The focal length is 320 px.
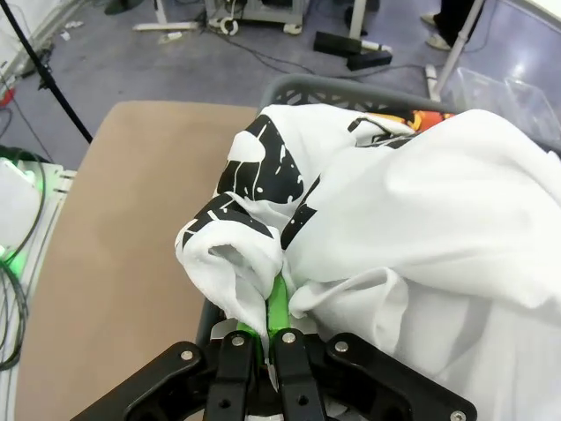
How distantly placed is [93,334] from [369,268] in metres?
0.29

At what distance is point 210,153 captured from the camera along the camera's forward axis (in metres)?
0.35

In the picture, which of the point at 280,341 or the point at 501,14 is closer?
the point at 280,341

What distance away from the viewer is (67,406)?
0.23 m

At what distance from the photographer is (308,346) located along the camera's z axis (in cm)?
10.1

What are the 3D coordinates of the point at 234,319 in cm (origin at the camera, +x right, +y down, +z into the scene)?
(-1.8, 4.2, 11.7)

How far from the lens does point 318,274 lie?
0.373ft

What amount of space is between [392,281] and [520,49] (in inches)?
123.13

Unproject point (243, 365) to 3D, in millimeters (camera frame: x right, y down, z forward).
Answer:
(-11, 47, 90)

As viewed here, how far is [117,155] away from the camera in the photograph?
35.3cm

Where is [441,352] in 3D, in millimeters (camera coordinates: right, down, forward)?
(56, 49, 94)

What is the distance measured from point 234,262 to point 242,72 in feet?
5.53

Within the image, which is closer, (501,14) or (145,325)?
(145,325)

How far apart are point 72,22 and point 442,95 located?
115.61 inches

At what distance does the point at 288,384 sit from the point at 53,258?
33.6 centimetres

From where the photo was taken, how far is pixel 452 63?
1.31 meters

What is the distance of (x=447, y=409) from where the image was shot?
6.5 cm

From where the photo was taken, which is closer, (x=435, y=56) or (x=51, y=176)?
(x=51, y=176)

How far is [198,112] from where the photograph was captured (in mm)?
379

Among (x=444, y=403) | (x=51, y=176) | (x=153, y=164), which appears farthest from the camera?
(x=51, y=176)

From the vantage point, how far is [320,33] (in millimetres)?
1684

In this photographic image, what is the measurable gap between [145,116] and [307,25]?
71.87 inches

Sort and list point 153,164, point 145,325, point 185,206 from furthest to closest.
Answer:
point 153,164
point 185,206
point 145,325
